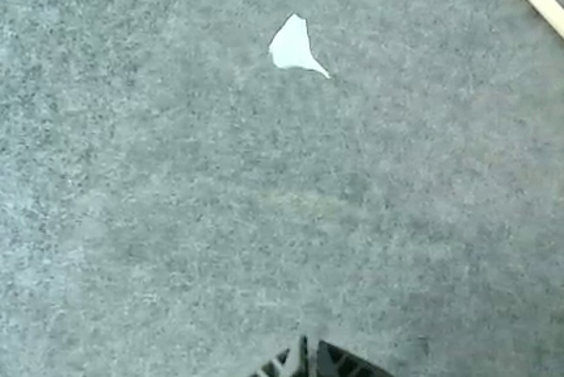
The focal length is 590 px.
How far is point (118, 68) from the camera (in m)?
0.20
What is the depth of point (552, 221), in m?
0.18
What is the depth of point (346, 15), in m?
0.20
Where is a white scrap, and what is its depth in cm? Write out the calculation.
Position in the image: (290, 49)
Opposite edges: (275, 62), (309, 46)
Span in the image = √((309 − 275)² + (62 − 46)²) = 38 px
Actual span ≈ 1.3 cm
Depth = focal length × actual span ÷ span in the image = 590 × 1.3 ÷ 38 = 20.2 cm
